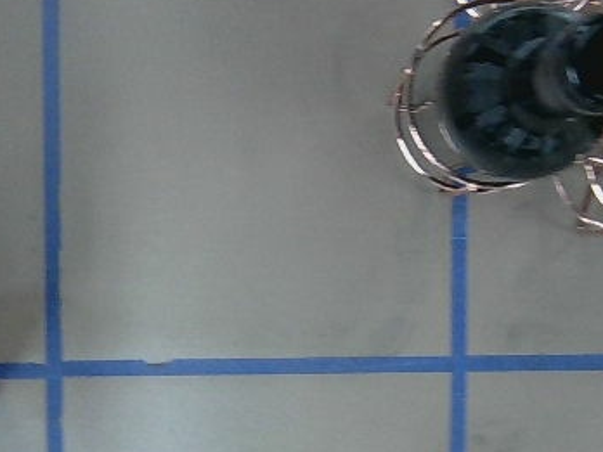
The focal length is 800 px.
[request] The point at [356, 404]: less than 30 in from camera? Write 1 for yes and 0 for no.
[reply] 1
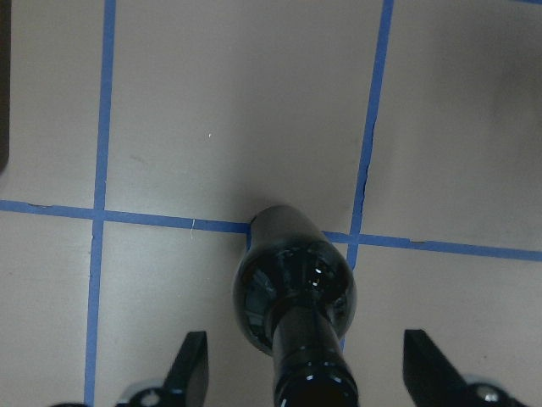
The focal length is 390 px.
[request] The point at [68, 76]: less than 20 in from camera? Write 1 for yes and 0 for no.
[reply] 1
